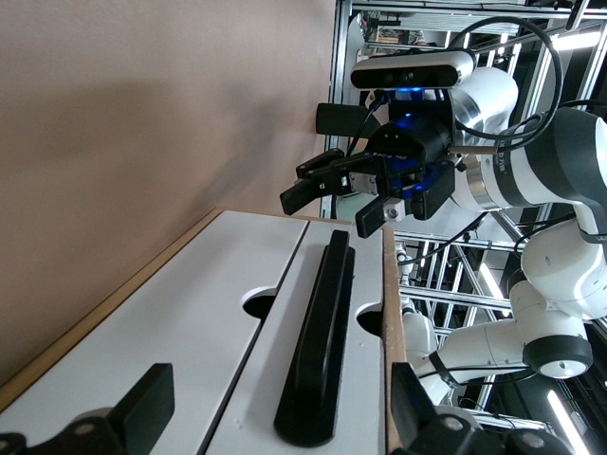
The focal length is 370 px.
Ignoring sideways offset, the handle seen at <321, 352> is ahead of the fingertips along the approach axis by 1.8 centimeters.
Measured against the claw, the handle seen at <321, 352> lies right.
